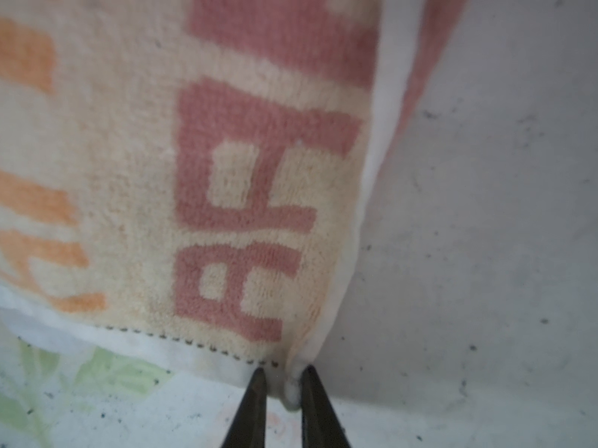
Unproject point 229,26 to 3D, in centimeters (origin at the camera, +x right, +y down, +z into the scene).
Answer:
(-1.5, -3.9, 5.4)

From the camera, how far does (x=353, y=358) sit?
0.304 ft

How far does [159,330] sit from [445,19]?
12.7 centimetres

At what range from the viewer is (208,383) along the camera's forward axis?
0.320ft

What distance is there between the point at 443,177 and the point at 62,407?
178 mm

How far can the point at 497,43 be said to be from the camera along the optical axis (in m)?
0.076

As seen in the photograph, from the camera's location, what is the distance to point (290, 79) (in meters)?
0.060

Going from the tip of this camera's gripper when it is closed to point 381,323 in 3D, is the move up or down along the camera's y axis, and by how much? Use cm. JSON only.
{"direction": "up", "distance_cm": 2.2}

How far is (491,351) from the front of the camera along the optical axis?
0.089m

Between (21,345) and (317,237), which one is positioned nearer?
(317,237)

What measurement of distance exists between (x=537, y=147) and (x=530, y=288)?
0.136ft

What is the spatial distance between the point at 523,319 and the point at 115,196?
0.130 m

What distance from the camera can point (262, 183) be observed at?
0.070 meters

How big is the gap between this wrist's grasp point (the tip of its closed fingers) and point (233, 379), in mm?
19

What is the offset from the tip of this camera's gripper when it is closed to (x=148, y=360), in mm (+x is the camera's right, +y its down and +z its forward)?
(-53, -5, 2)

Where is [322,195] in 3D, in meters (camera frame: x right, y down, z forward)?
(0.007, -0.007, 0.075)

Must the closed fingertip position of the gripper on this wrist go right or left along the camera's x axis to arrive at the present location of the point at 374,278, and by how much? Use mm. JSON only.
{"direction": "right", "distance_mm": 32}

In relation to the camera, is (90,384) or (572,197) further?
(90,384)

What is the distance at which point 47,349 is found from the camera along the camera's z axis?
0.100 m

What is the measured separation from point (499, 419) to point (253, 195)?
4.56 inches

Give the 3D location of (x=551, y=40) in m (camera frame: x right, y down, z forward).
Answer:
(0.068, -0.046, 0.075)

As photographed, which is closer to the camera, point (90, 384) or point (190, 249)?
point (190, 249)

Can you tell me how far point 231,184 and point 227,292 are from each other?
0.114 feet

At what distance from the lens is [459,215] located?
0.272 feet

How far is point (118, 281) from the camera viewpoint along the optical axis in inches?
3.04
